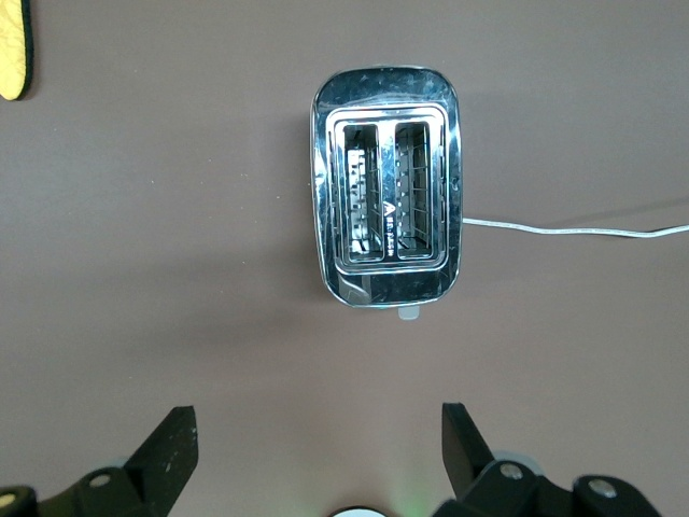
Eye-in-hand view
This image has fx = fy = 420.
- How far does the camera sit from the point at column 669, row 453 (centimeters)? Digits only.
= 69
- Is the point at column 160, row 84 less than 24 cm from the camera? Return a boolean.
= false
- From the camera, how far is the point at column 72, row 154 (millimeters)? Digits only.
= 585
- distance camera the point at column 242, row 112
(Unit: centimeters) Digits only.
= 58
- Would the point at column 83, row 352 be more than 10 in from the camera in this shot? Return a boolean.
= true
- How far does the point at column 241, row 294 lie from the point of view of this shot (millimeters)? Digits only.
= 629
